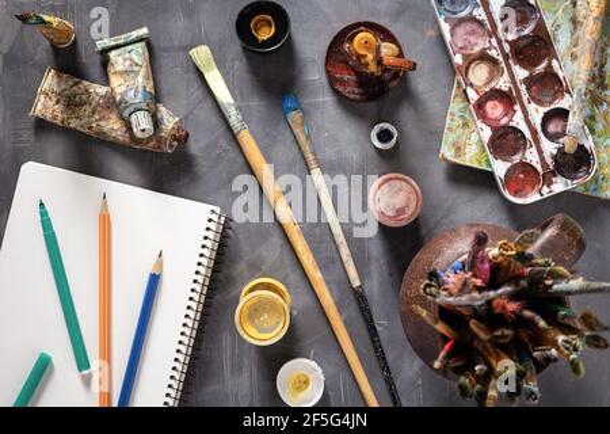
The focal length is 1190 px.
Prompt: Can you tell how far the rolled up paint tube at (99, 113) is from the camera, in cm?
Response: 84.9 cm

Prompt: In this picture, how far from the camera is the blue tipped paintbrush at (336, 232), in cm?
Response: 84.9 cm

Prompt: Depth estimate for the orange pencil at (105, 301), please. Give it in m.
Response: 0.839 m

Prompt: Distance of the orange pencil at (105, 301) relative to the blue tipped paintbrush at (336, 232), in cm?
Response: 17.1 cm

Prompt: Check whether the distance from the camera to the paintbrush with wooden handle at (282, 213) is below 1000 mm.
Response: yes

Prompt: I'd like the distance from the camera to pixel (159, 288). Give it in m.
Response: 0.843 m

